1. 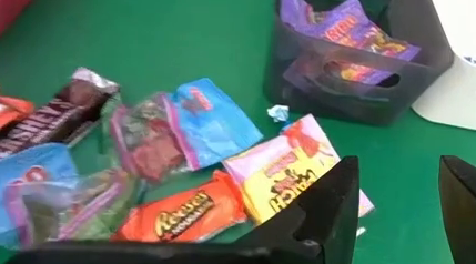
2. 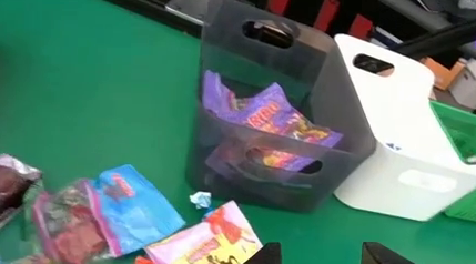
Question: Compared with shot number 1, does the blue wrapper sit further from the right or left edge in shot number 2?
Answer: Right.

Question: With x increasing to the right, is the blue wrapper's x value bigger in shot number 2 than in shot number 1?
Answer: No.

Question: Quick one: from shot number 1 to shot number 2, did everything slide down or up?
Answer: Down.

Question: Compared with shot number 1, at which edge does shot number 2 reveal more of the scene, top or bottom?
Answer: Top.

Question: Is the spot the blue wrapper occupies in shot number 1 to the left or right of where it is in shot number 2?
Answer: Right.

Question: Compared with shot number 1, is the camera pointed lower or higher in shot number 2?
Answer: Higher.

